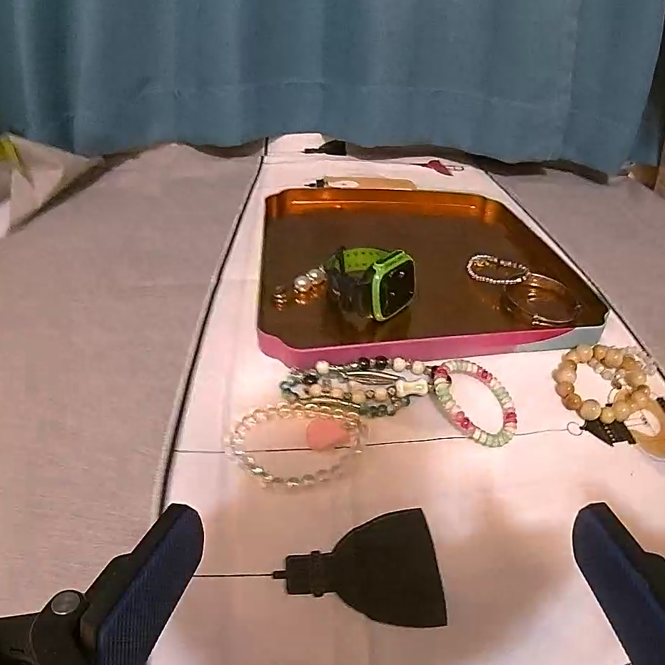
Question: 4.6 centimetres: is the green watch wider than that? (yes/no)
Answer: yes

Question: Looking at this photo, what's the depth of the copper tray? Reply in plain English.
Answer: The camera is 30.9 centimetres from the copper tray.

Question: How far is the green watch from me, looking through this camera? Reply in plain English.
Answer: Its depth is about 27.0 centimetres.

